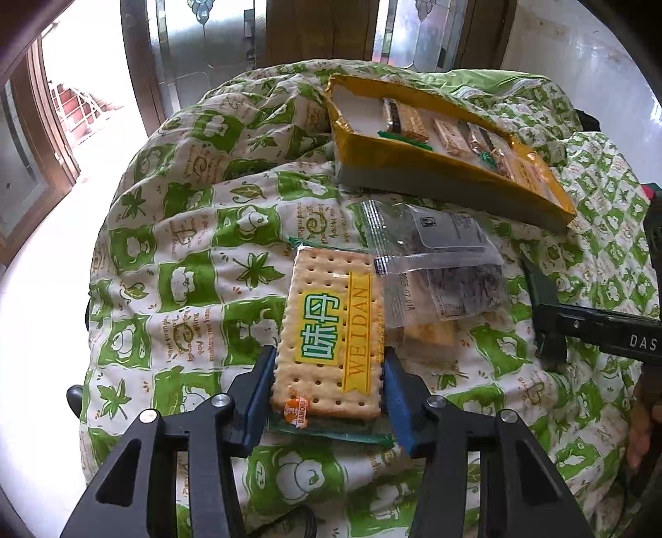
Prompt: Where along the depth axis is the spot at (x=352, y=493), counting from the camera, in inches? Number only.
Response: 3.4

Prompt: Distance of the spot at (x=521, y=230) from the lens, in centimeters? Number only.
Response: 17.6

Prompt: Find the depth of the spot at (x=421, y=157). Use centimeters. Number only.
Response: 14.7

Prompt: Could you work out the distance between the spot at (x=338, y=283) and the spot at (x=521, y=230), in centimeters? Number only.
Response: 18.5

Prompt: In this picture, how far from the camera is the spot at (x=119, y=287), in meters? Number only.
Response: 0.138

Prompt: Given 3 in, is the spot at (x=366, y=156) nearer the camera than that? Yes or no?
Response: No

